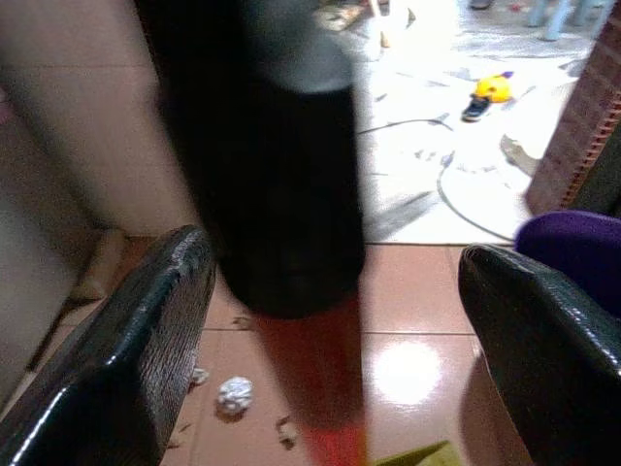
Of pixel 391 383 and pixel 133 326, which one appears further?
pixel 391 383

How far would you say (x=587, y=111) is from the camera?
0.916m

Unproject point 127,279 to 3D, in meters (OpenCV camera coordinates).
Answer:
(-0.035, 0.009, 0.076)

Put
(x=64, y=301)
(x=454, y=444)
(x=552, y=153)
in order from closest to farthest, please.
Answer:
1. (x=454, y=444)
2. (x=64, y=301)
3. (x=552, y=153)

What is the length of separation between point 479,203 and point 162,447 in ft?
4.078

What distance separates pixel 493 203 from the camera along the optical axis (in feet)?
3.900

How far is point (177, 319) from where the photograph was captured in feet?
0.244

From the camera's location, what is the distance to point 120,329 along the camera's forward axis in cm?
6.1

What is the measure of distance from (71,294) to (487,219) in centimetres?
111.5

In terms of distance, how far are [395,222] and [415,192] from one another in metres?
0.154

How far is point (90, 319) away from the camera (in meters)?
0.068

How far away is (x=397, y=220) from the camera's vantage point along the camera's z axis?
114.6 cm

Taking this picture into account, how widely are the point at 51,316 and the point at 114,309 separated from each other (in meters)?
0.958

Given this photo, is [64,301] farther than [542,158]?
No

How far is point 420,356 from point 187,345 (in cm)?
86.7

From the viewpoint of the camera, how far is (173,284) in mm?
72

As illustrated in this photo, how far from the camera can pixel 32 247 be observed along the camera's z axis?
81.2cm

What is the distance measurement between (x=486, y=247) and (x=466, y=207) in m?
1.163

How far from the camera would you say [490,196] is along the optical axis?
1.210 metres

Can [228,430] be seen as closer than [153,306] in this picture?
No

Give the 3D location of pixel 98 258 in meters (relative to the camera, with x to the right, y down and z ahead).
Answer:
(-0.537, 0.070, 0.993)

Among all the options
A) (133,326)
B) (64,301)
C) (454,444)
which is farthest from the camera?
(64,301)

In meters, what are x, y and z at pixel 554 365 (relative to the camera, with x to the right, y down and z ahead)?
(0.040, 0.022, 0.065)
